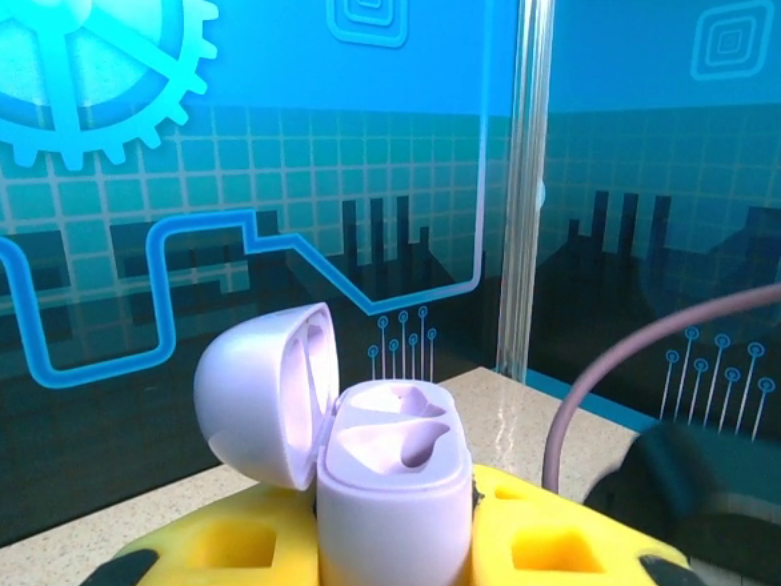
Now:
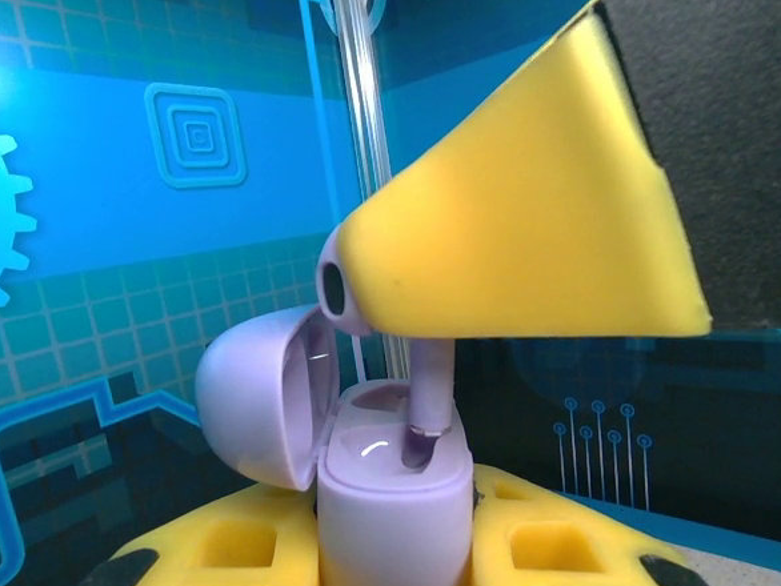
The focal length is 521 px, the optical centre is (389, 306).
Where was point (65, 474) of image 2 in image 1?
[213, 287]
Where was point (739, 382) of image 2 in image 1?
out of view
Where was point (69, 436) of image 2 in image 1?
[219, 254]
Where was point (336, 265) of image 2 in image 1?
moved
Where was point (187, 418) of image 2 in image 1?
[315, 265]
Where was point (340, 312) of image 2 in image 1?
moved
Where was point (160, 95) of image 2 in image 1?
out of view
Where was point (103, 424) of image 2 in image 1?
[247, 251]
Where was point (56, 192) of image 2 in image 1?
[237, 24]
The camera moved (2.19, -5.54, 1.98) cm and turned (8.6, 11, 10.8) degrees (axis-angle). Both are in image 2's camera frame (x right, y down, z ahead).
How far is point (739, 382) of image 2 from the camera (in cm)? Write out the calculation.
Match in image 1: out of view, so can't triangulate
Estimated depth ≈ 56.9 cm
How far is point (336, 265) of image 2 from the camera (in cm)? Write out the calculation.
Match in image 1: it moved, so can't triangulate
Estimated depth ≈ 6.5 cm
